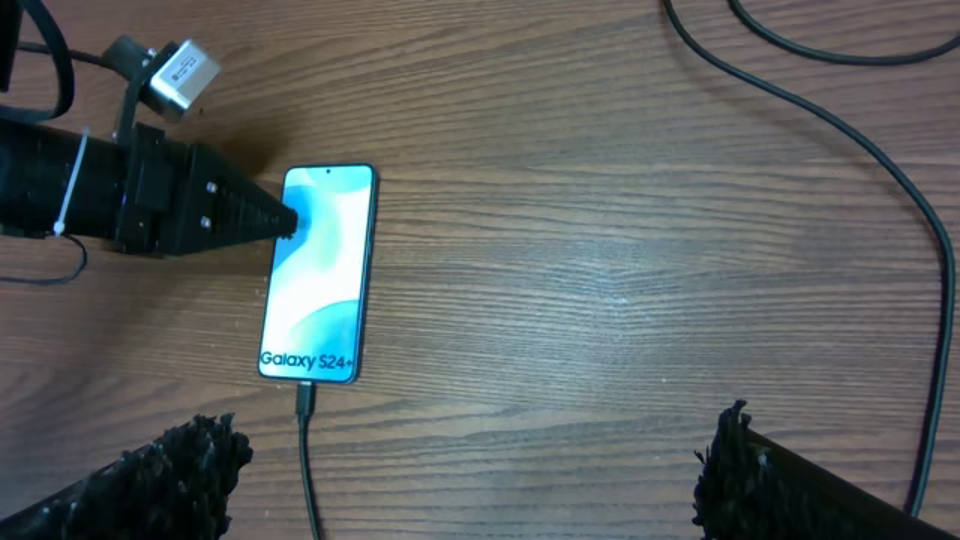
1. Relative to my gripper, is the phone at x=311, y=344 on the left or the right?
Left, I think.
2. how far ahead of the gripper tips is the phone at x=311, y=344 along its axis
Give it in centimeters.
The phone at x=311, y=344: 21.5 cm.
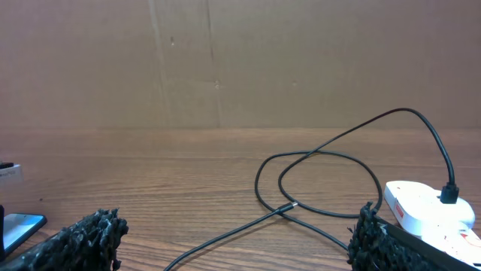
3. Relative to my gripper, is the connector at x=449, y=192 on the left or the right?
Right, I think.
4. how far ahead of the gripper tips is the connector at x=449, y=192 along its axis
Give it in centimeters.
The connector at x=449, y=192: 14.3 cm.
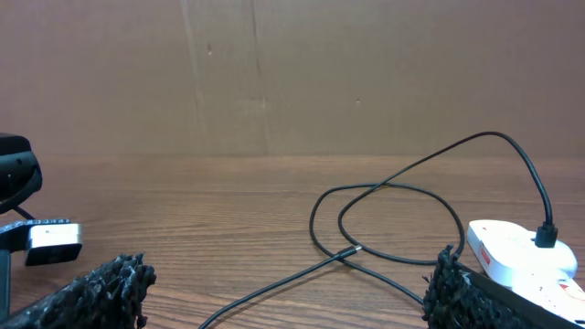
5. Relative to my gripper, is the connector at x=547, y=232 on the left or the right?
Right, I think.
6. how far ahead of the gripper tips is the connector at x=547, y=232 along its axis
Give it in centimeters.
The connector at x=547, y=232: 14.3 cm.
